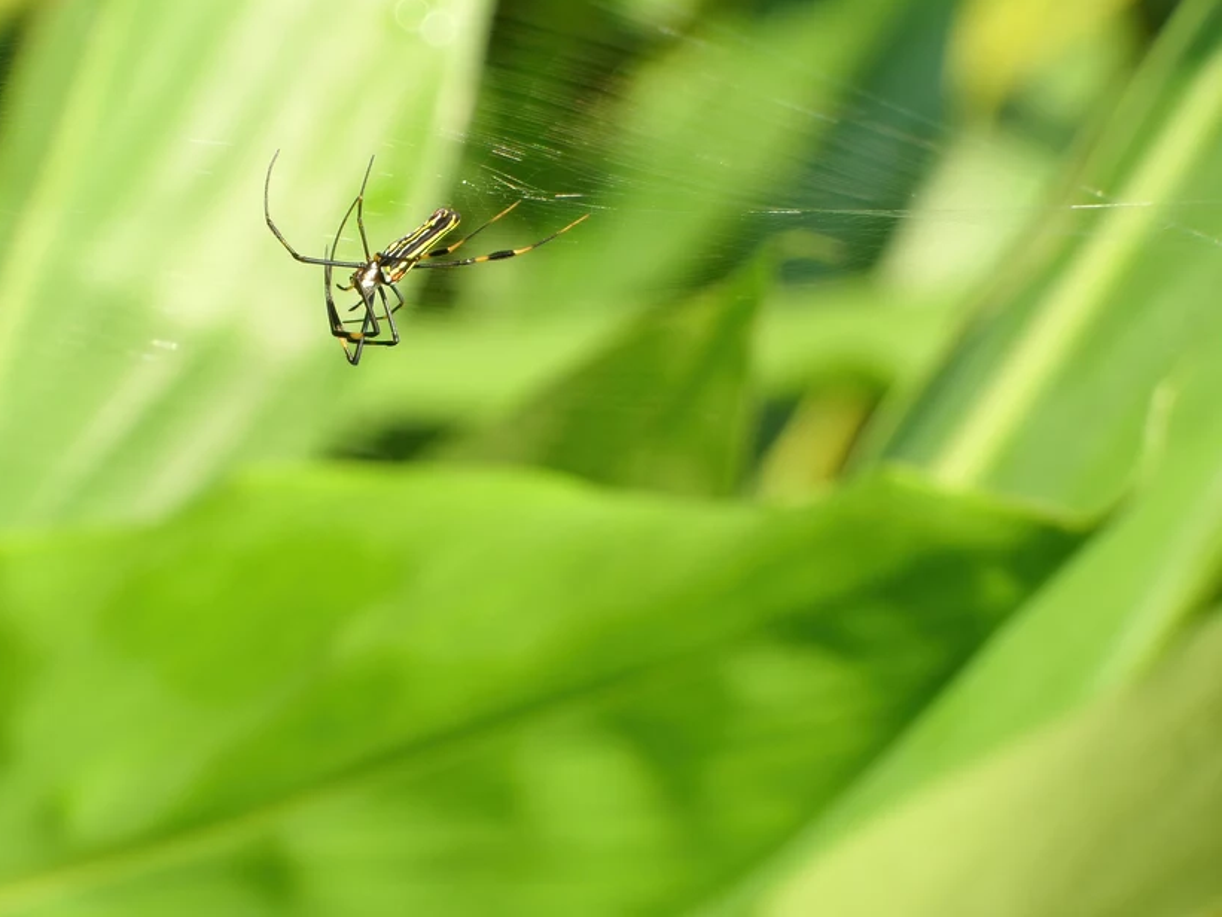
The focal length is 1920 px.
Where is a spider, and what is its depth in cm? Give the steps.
Pixel: (390, 265)
Edges: (323, 280), (591, 216)
Size in the image = sqrt((591 - 323)**2 + (280 - 216)**2) = 276 px
True size ~ 4.7 cm
Depth = focal length * true size / size in the image = 1920 * 4.7 / 276 = 32.7 cm
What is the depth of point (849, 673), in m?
0.272
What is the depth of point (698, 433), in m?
0.339
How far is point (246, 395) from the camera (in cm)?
35.7
